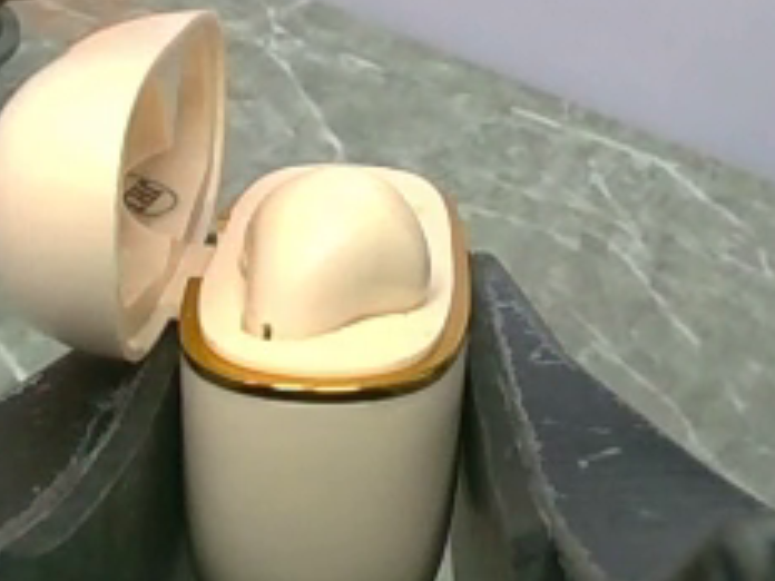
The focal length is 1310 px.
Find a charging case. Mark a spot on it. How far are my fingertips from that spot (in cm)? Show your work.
Where the fingertips would meet: at (347, 277), depth ≈ 14.9 cm
Charging case: at (319, 312), depth ≈ 9.7 cm
Forward = object depth − fingertip depth = 9.7 − 14.9 = -5.2 cm
Right of the fingertips ≈ 0.0 cm
Down from the fingertips ≈ -0.4 cm
Distance = √(forward² + right² + down²) = √((-5.2)² + 0.0² + (-0.4)²) = 5.2 cm
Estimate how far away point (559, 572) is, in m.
0.065
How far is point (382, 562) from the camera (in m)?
0.097
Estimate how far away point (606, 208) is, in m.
0.676
